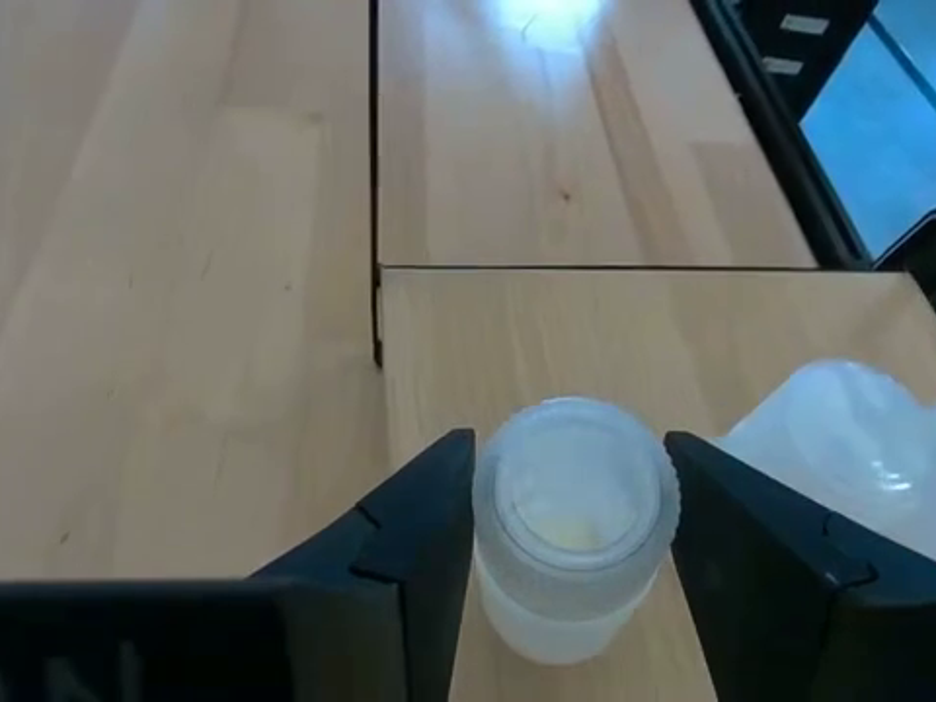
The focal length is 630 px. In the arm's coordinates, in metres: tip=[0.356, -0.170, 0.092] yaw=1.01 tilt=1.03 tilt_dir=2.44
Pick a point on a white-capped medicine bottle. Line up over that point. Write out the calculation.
White-capped medicine bottle: at (566, 517)
Where the gripper would land: (572, 466)
Gap right in the picture ~ -0.004 m
Gap up in the picture ~ -0.013 m
Picture right, in the arm's axes = (cos(yaw), sin(yaw)) = (cos(1.01), sin(1.01)) = (0.532, 0.847)
Picture up, in the arm's axes = (-sin(yaw), cos(yaw)) = (-0.847, 0.532)
Move = gap right * picture right + gap up * picture up = -0.004 * (0.532, 0.847) + (-0.013) * (-0.847, 0.532) = (0.009, -0.010) m
Goal = tip + move = (0.356, -0.170) + (0.009, -0.010) = (0.365, -0.180) m
Length of the move = sqrt(0.009**2 + (-0.010)**2) = 0.013 m
Already lined up (within 0.02 m)? 0.013 < 0.02, so yes
